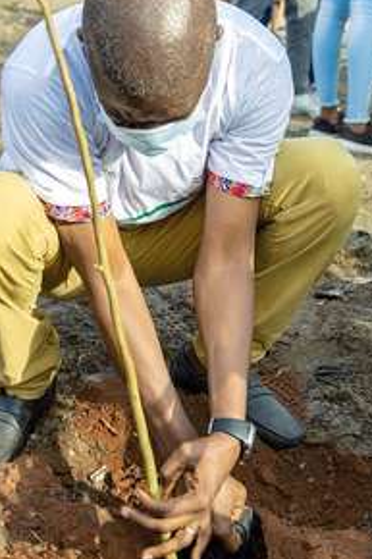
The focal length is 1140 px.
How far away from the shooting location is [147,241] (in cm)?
254

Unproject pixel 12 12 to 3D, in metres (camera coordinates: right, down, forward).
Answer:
(-1.60, -2.45, 10.36)

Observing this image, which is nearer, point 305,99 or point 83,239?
point 83,239

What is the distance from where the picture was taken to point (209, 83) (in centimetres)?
221

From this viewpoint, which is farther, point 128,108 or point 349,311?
point 349,311

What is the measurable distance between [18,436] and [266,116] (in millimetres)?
876

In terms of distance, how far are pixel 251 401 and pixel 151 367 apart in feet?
1.74

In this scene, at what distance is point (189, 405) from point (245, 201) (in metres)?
0.68

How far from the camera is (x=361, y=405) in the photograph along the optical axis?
9.20ft

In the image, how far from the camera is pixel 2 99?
2285 mm

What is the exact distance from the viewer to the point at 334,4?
15.6 feet

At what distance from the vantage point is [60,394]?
9.07 feet

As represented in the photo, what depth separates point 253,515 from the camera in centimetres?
227

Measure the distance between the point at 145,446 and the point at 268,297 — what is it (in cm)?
81

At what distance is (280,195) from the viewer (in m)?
2.53

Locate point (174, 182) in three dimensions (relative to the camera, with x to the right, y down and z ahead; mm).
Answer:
(-24, -203, 2386)

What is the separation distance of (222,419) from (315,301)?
120 cm

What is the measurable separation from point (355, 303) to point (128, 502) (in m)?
1.04

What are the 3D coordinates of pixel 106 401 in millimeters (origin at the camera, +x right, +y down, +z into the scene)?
(-185, 285, 2724)

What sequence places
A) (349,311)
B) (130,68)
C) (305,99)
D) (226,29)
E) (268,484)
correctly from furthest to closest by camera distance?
(305,99)
(349,311)
(268,484)
(226,29)
(130,68)

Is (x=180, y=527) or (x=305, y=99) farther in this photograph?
(x=305, y=99)

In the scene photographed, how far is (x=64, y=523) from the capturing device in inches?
94.6

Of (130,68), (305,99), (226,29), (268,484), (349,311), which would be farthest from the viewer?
(305,99)
